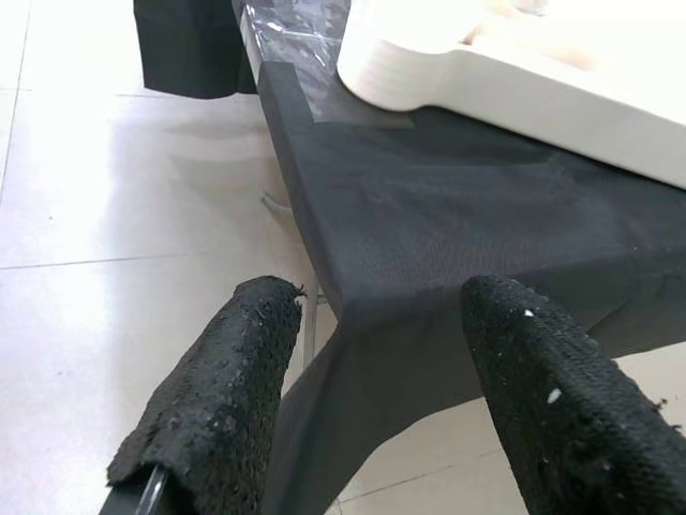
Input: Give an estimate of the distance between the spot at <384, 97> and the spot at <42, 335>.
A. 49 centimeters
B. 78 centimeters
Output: B
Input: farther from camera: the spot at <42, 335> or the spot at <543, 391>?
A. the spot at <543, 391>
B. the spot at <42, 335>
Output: B
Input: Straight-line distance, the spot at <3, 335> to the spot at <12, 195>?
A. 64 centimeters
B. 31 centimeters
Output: B
